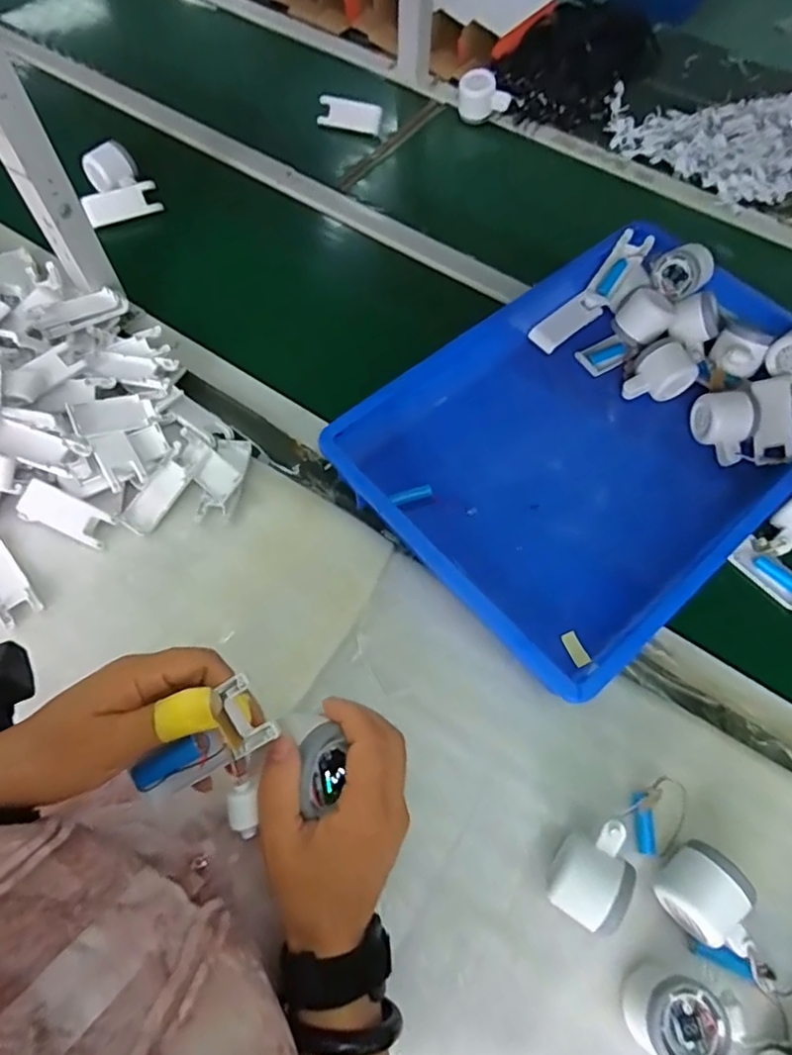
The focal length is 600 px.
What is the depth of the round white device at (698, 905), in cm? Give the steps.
Edges: (656, 874), (747, 952)
True span ≈ 9.6 cm
Span in the image = √((747 − 656)² + (952 − 874)²) = 120 px
Depth = focal length × true span ÷ span in the image = 600 × 9.6 ÷ 120 = 48.0 cm
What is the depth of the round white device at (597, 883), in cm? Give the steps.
Edges: (608, 820), (607, 934)
True span ≈ 9.1 cm
Span in the image = √((608 − 607)² + (934 − 820)²) = 114 px
Depth = focal length × true span ÷ span in the image = 600 × 9.1 ÷ 114 = 47.9 cm
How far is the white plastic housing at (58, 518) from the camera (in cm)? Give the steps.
Edges: (25, 487), (110, 523)
True span ≈ 9.9 cm
Span in the image = √((110 − 25)² + (523 − 487)²) = 92 px
Depth = focal length × true span ÷ span in the image = 600 × 9.9 ÷ 92 = 64.6 cm
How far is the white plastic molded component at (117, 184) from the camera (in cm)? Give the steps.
Edges: (100, 143), (129, 220)
True span ≈ 11.9 cm
Span in the image = √((129 − 100)² + (220 − 143)²) = 82 px
Depth = focal length × true span ÷ span in the image = 600 × 11.9 ÷ 82 = 87.1 cm
